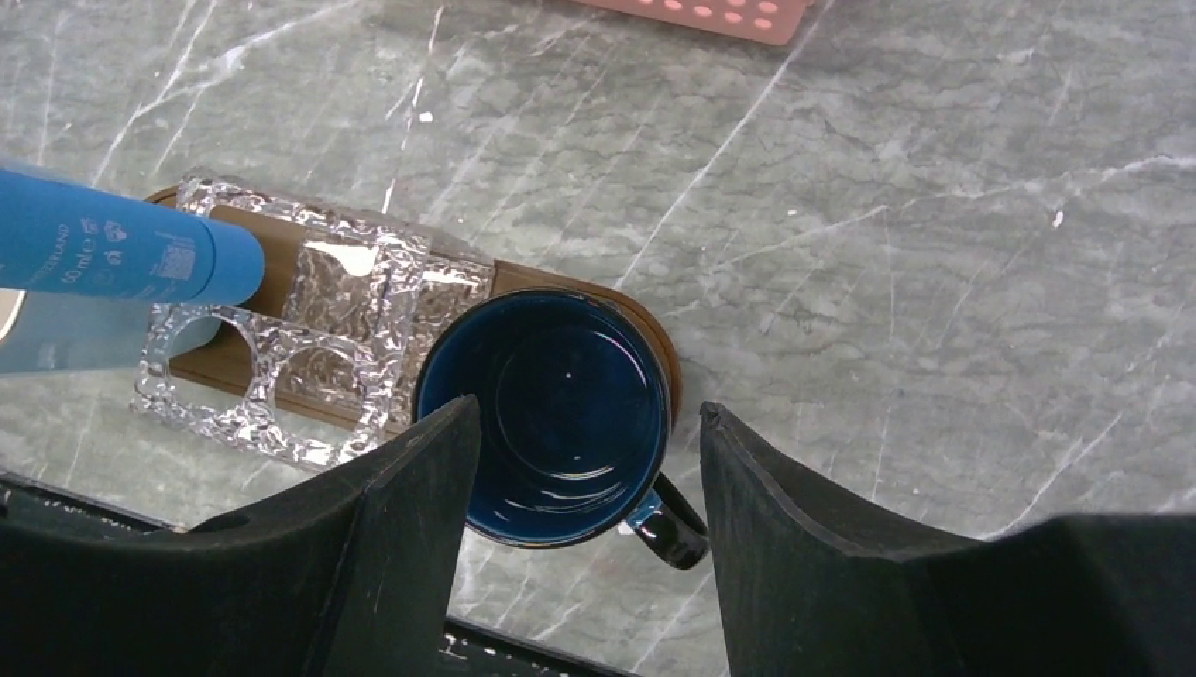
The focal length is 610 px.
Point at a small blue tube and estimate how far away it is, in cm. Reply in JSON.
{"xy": [93, 243], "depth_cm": 15.6}
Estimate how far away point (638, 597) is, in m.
0.315
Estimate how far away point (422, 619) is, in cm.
10.5
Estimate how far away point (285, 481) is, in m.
0.336
